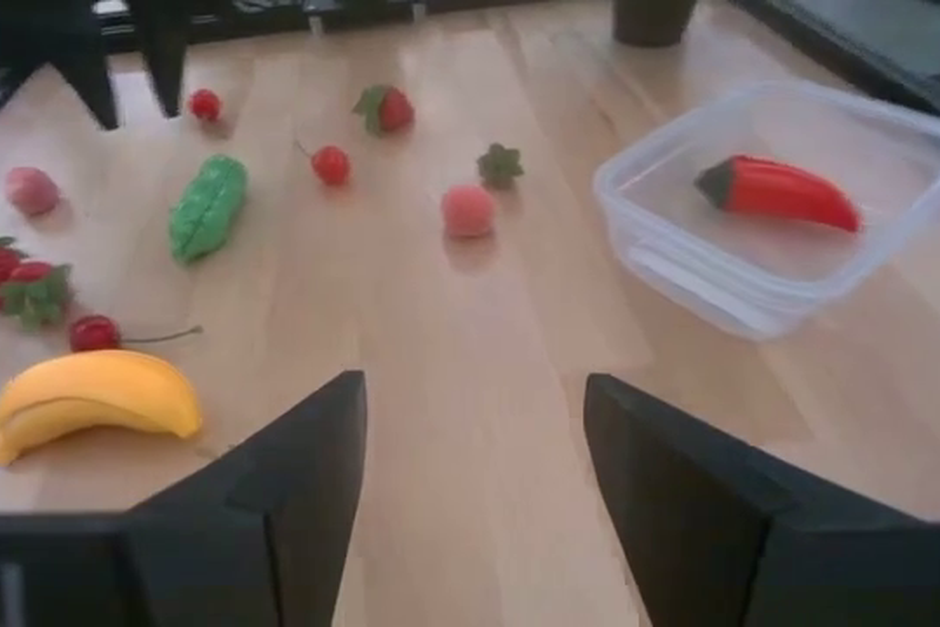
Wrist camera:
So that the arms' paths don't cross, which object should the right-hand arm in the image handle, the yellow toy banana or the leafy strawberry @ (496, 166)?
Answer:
the leafy strawberry
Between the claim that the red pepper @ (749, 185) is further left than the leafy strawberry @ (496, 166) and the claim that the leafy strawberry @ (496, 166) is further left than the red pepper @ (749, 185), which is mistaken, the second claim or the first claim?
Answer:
the first claim
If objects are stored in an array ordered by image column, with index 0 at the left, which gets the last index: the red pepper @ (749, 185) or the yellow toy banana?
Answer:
the red pepper
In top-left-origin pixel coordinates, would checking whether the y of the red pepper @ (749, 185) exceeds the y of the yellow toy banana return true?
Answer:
no
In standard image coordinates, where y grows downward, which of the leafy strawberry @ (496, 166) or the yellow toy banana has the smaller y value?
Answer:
the leafy strawberry
